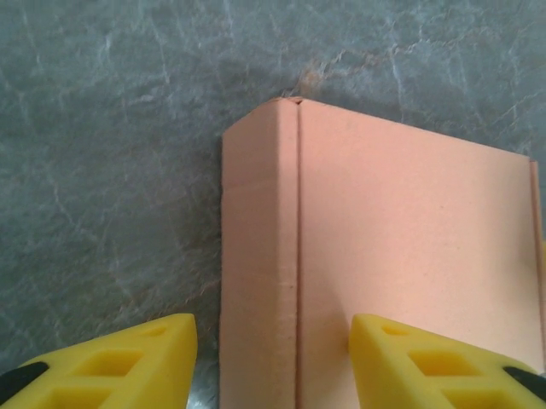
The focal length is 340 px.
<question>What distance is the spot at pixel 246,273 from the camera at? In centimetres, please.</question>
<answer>10.0 centimetres</answer>
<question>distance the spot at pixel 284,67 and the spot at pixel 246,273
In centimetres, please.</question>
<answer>8.9 centimetres</answer>
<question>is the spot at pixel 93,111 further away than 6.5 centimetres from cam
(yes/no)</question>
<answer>Yes</answer>
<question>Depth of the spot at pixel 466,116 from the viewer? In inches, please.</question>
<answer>8.4 inches</answer>
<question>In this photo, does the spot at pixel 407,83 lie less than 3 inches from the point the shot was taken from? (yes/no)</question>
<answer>No</answer>
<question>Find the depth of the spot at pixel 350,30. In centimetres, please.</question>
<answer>16.4 centimetres</answer>
